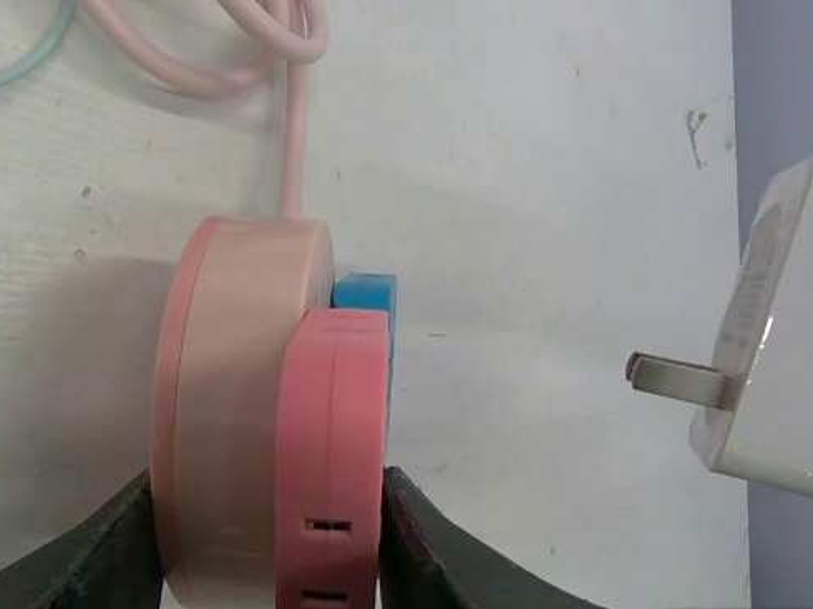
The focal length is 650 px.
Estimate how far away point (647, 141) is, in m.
0.429
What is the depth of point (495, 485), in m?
0.308
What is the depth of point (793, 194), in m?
0.108
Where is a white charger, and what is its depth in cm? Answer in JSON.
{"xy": [762, 392], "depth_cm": 10.9}
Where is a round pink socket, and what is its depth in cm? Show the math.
Pixel: (335, 372)
Edges: (276, 495), (381, 500)
Apparent size = √((381 - 276)² + (500 - 495)²) = 105 px
Real size ≈ 1.8 cm
Distance from the camera = focal length · real size / apparent size = 650 · 1.8 / 105 = 11.1 cm
